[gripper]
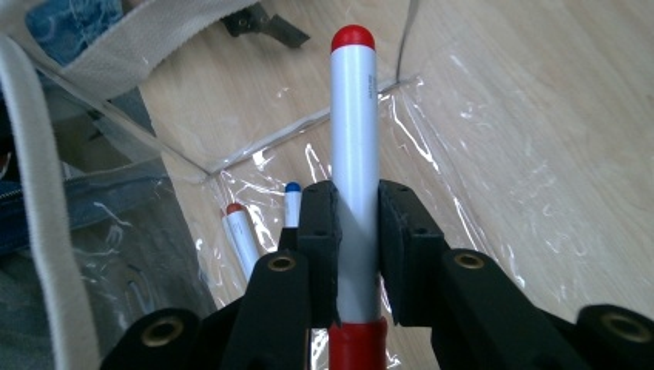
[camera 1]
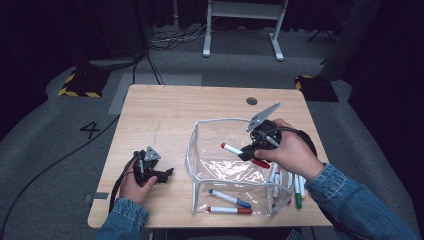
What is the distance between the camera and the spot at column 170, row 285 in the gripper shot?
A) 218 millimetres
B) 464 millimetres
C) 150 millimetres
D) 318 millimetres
D)
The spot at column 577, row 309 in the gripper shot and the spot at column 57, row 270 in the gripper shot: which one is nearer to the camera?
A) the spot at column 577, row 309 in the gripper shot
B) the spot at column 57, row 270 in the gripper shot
B)
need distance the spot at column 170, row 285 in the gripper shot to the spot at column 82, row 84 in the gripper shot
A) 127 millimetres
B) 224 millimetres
B)
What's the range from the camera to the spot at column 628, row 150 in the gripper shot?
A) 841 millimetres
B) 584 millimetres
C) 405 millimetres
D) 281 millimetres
D)
